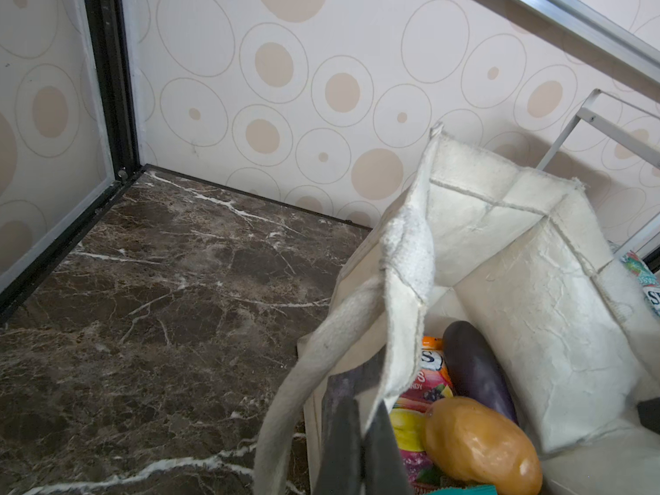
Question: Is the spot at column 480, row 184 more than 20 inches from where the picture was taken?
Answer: No

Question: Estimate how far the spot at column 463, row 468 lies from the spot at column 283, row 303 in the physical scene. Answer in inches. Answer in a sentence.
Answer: I'd say 11.1 inches.

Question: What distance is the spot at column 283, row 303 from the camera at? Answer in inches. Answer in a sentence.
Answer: The depth is 16.7 inches.

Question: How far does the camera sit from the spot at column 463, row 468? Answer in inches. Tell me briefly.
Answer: 8.2 inches, roughly.

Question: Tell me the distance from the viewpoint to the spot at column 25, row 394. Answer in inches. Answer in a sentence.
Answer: The camera is 11.2 inches from the spot at column 25, row 394.

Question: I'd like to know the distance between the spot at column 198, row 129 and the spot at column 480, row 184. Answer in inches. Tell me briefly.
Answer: Close to 19.4 inches.

